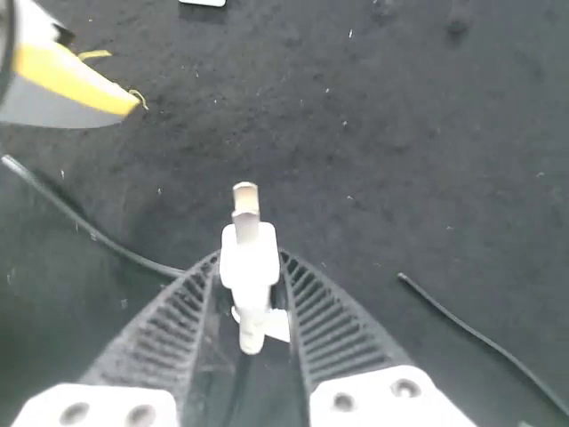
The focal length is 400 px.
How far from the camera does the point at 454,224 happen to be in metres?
0.228

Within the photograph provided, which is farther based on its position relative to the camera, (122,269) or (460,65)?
(460,65)

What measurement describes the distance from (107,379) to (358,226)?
0.165 meters

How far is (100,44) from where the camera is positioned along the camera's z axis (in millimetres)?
233

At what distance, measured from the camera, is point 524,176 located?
0.785 ft

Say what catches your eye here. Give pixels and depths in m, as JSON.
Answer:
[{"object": "white two-prong plug", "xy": [245, 253], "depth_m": 0.117}]

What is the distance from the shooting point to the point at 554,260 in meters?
0.228

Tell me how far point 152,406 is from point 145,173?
0.164 metres

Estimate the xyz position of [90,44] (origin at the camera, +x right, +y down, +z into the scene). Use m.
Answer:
(-0.108, -0.094, 0.232)

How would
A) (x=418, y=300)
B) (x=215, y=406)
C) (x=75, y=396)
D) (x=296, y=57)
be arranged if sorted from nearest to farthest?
(x=75, y=396)
(x=215, y=406)
(x=418, y=300)
(x=296, y=57)

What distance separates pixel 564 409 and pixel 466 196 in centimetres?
12.1

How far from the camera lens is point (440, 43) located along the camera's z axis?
25.6 cm

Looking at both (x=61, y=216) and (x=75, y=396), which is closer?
(x=75, y=396)

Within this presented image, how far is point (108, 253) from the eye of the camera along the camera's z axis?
0.207 meters

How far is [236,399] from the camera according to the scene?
195 millimetres

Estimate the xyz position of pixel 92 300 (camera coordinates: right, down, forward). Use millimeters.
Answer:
(-93, 46, 200)

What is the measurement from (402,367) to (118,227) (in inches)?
6.70

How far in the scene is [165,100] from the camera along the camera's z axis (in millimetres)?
228
